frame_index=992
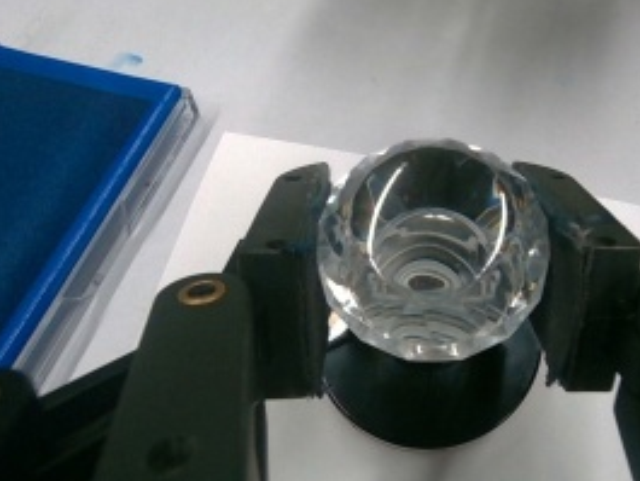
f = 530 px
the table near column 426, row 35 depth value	223 mm
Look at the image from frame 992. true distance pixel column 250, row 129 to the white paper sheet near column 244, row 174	22 mm
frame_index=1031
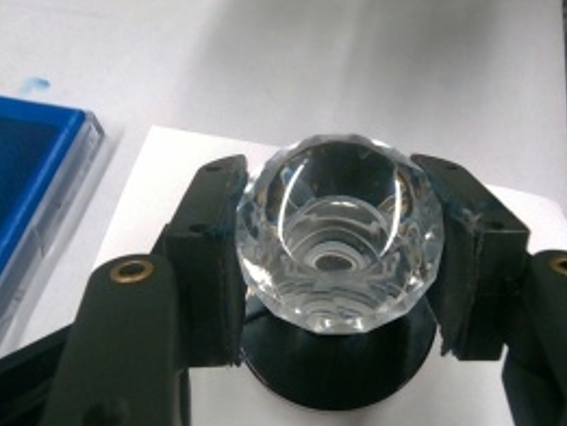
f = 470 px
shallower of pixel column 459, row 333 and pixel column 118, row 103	pixel column 459, row 333
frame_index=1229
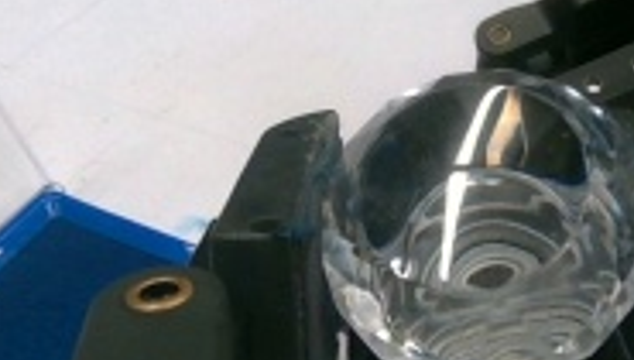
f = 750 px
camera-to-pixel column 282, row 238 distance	79 mm
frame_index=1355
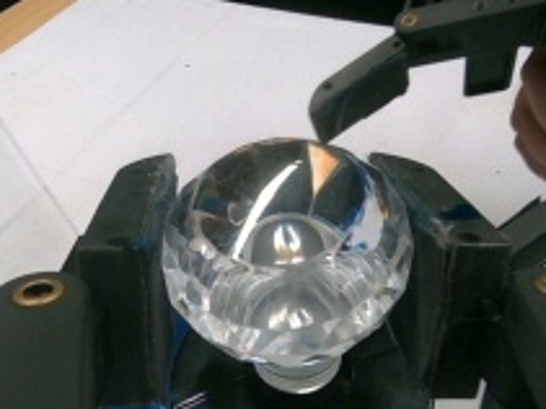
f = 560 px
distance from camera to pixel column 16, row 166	257 mm
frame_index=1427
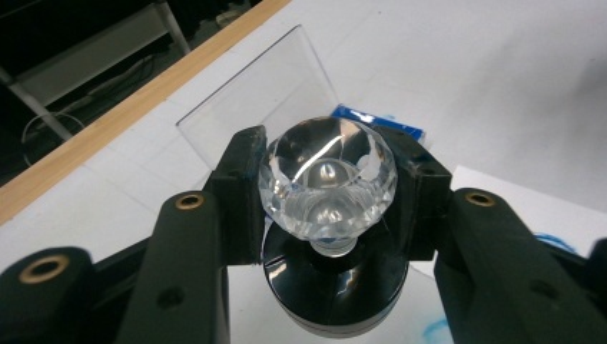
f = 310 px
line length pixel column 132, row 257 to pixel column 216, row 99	167 mm
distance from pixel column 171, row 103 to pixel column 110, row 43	1460 mm
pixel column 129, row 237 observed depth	265 mm
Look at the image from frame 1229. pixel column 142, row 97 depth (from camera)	329 mm
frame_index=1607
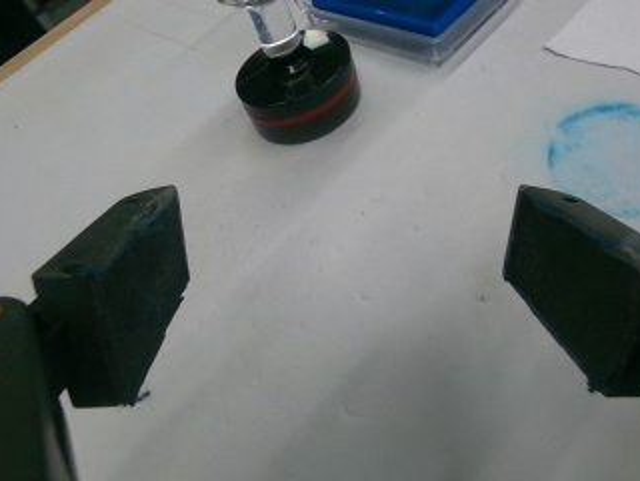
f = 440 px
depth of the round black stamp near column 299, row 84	178 mm
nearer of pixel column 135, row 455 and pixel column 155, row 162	pixel column 135, row 455
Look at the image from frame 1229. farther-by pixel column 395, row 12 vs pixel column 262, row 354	312 mm
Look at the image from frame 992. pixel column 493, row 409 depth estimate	98 mm
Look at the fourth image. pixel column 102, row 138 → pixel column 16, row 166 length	139 mm
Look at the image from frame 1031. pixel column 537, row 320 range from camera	68 mm
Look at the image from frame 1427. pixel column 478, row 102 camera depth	296 mm
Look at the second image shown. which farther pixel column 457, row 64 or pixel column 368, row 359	pixel column 457, row 64
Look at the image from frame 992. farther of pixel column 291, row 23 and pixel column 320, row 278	pixel column 291, row 23
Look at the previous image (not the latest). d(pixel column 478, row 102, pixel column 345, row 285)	270 mm
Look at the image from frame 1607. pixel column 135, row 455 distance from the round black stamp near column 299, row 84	146 mm
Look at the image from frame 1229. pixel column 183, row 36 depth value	366 mm
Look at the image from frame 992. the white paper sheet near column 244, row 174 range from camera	197 mm
